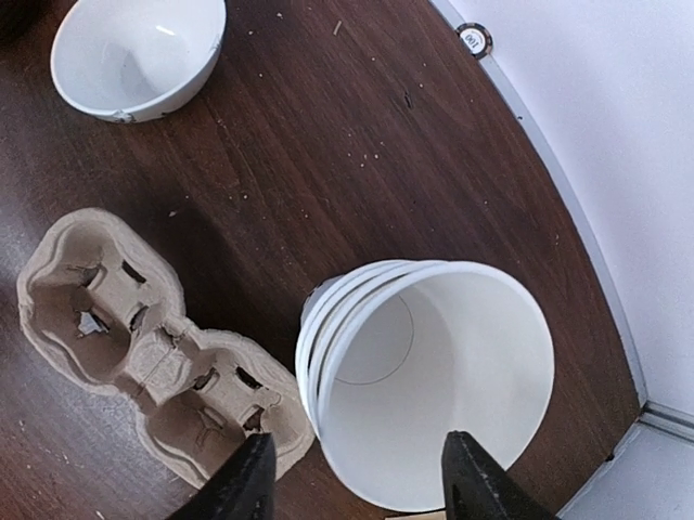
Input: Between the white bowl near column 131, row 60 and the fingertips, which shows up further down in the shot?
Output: The fingertips
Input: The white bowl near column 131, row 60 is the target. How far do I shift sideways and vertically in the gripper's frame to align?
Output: Left: 0.166 m, up: 0.136 m
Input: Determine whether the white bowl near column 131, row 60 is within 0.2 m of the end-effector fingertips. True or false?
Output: False
